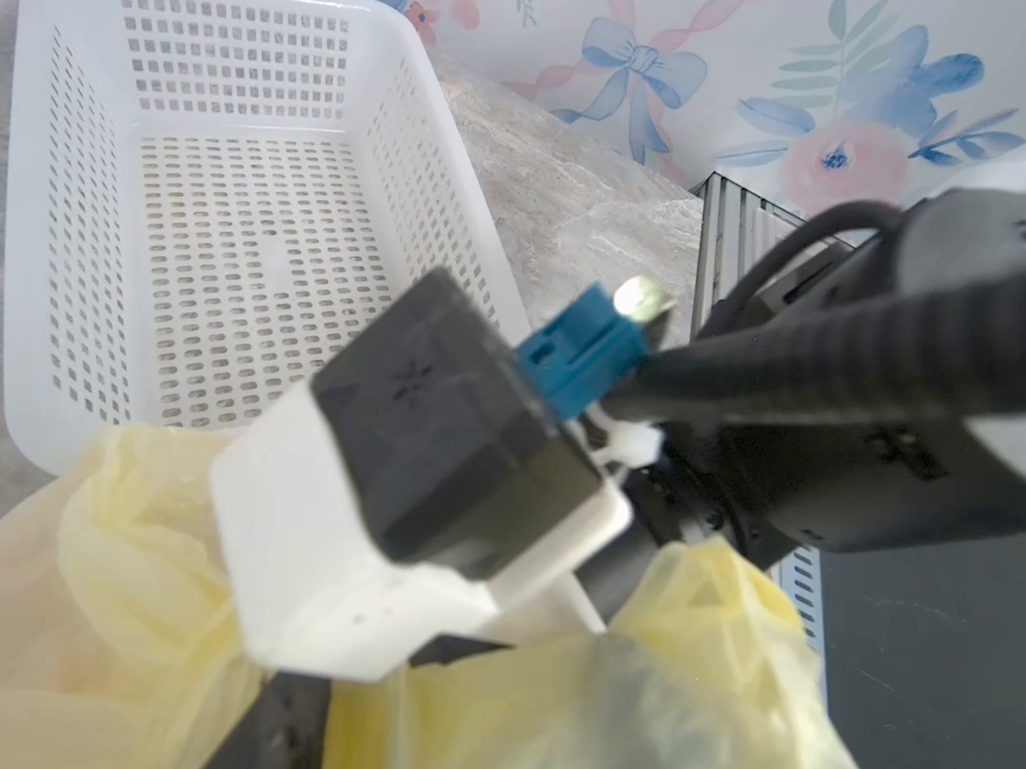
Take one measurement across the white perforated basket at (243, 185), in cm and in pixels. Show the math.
Actual span ~ 27.4 cm
Edge pixels: (6, 228), (451, 117)
Apparent span = sqrt((451 - 6)**2 + (228 - 117)**2) = 459 px
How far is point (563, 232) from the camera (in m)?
0.529
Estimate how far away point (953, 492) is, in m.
0.102
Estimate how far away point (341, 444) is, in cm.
6.7
